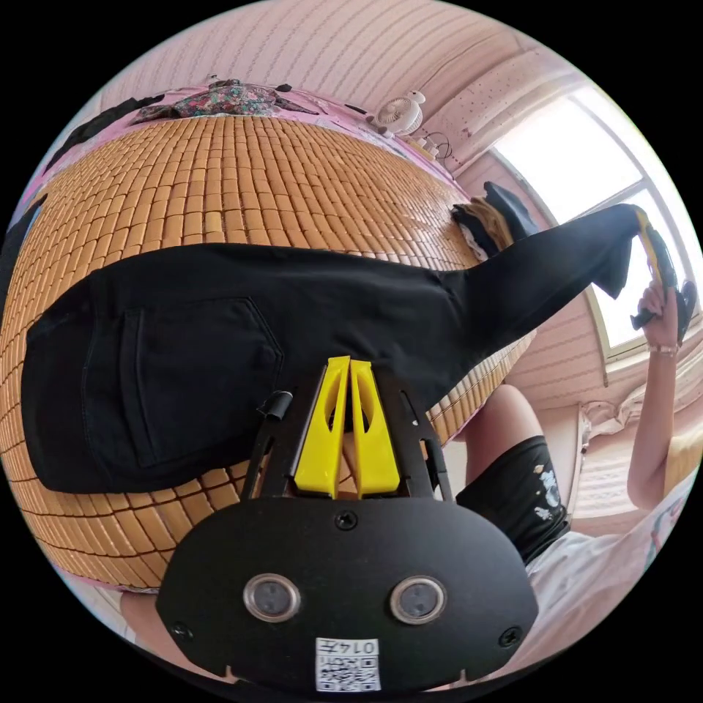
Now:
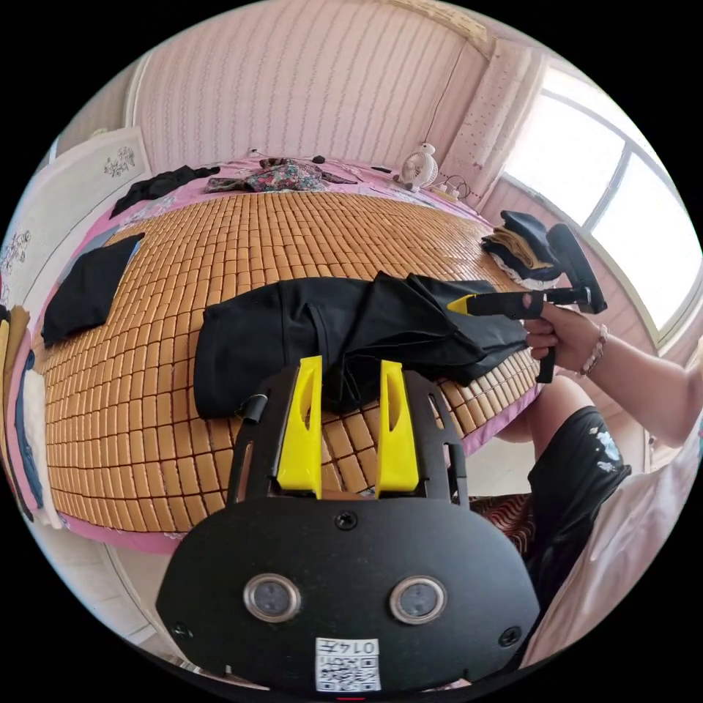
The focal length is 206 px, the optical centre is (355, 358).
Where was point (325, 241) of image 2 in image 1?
[236, 173]
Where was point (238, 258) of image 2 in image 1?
[109, 212]
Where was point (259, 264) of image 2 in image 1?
[128, 219]
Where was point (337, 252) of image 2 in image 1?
[248, 188]
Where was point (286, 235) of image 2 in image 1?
[184, 169]
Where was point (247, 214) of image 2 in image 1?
[153, 145]
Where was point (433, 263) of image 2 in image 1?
[387, 222]
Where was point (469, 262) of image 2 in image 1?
[434, 229]
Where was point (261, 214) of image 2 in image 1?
[169, 143]
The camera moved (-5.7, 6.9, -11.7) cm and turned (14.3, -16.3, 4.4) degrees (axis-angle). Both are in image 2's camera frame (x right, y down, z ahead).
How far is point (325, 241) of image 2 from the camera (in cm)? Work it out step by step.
In image 1: (236, 173)
Lens distortion: too large to triangulate
Depth by eye ≈ 42.4 cm
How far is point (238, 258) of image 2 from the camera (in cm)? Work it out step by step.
In image 1: (109, 212)
Lens distortion: too large to triangulate
Depth by eye ≈ 33.7 cm
